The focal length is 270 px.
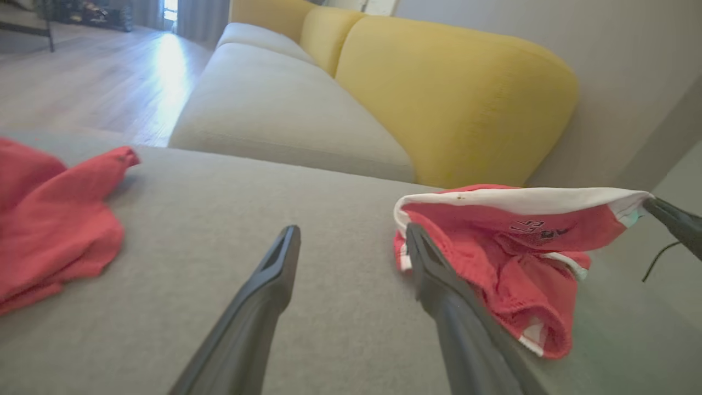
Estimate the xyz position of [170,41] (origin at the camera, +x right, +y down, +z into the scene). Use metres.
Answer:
(-1.701, -1.589, 2.440)

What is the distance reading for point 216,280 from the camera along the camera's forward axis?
0.638 ft

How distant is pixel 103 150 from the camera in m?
0.29

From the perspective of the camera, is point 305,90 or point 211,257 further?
point 305,90

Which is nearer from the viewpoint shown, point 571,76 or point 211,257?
point 211,257

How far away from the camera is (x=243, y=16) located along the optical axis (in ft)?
7.54

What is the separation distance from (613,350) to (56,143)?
2.114ft

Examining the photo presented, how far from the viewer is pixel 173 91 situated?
1.48 m

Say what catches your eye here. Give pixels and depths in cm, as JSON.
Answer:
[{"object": "pale beige sofa seat", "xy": [286, 110], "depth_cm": 62.0}]

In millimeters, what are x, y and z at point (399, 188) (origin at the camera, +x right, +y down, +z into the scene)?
(78, -33, 434)

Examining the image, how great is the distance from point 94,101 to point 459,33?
1.47 m

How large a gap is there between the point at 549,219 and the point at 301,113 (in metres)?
0.55

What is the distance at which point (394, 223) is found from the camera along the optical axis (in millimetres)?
329

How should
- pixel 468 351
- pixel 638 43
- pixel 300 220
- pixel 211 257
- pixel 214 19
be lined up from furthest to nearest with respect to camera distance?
pixel 214 19
pixel 638 43
pixel 300 220
pixel 211 257
pixel 468 351

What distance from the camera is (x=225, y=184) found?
0.30 metres

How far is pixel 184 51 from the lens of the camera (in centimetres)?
227.6

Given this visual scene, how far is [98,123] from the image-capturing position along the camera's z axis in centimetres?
98.5

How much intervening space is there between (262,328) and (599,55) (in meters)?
0.97
